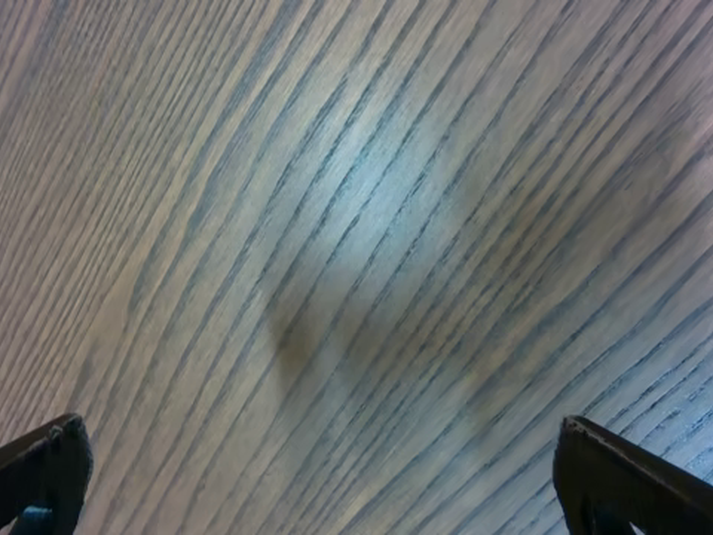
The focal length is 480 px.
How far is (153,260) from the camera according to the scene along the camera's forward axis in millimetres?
183

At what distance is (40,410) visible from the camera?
0.203m

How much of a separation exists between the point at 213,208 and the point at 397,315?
0.078 meters

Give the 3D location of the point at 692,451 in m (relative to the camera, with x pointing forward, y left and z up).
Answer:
(0.153, -0.101, -0.055)

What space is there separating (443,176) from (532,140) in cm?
2.8

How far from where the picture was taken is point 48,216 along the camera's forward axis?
0.625 ft

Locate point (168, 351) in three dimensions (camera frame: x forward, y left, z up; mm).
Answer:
(186, 75, -33)

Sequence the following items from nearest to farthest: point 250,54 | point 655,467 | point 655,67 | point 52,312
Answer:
point 655,467, point 655,67, point 250,54, point 52,312

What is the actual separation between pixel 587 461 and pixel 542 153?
0.312 ft

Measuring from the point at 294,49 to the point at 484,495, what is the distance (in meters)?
0.165

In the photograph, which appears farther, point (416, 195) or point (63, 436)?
point (416, 195)

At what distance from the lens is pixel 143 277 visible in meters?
0.185

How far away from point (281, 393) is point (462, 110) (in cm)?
11.7

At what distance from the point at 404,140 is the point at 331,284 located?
5.4 centimetres

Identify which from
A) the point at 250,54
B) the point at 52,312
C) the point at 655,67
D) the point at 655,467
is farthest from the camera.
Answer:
the point at 52,312

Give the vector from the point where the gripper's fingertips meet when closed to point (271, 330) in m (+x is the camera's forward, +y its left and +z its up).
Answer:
(0.082, 0.024, 0.011)

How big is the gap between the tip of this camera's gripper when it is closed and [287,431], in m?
0.091

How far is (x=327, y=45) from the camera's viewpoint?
0.525ft

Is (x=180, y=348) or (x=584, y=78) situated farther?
(x=180, y=348)

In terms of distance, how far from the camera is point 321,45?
0.160m

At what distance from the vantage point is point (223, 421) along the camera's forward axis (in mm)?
185

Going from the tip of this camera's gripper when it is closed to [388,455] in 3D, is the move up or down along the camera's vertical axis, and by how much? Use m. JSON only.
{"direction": "down", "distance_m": 0.032}

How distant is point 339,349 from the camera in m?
0.172

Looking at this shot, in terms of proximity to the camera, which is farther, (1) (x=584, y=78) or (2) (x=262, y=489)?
(2) (x=262, y=489)

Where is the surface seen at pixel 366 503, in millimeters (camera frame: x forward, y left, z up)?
(177, -3, -86)

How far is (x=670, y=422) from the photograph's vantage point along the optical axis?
0.153 metres

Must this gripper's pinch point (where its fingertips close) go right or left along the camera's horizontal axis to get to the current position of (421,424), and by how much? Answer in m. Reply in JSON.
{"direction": "right", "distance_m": 0.030}
